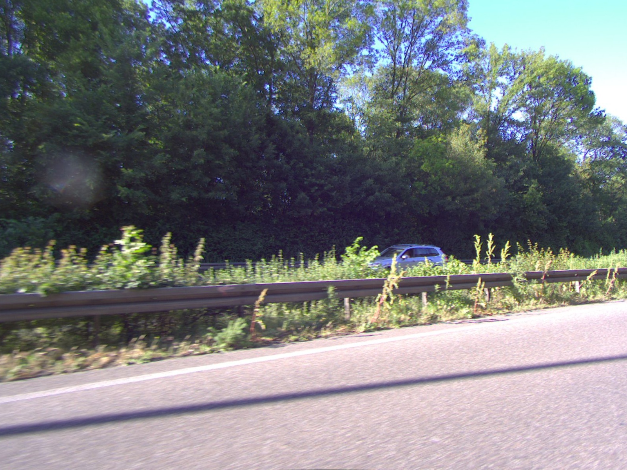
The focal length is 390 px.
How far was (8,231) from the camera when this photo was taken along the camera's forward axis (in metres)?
17.1

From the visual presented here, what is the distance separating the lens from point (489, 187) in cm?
2993

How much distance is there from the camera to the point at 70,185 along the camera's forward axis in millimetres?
20074

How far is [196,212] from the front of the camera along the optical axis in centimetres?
2301

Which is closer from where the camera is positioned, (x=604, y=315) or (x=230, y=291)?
(x=230, y=291)

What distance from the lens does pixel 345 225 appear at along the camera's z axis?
89.9ft

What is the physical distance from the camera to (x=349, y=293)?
6.77 meters

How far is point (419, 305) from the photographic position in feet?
25.2

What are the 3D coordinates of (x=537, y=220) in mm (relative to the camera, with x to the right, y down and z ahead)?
(22298, -1381, 37497)

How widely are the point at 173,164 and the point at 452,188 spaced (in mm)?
20185

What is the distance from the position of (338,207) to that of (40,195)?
16.6 m

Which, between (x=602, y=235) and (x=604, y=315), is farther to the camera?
(x=602, y=235)

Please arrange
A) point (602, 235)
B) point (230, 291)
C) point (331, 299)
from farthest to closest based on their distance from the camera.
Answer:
1. point (602, 235)
2. point (331, 299)
3. point (230, 291)

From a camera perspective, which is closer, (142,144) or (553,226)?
(142,144)

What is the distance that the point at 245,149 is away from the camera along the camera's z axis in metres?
22.6

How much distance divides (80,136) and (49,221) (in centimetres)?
411

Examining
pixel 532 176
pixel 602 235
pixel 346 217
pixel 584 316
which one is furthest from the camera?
pixel 602 235

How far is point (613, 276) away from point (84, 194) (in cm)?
2170

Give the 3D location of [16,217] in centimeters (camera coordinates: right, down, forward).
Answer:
(-1391, -77, 1871)

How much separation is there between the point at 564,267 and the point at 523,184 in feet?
112

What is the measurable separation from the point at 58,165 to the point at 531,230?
1618 inches

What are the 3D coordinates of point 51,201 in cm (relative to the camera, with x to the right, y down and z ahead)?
(-1281, -160, 1949)

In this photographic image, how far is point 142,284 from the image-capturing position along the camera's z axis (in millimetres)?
5231
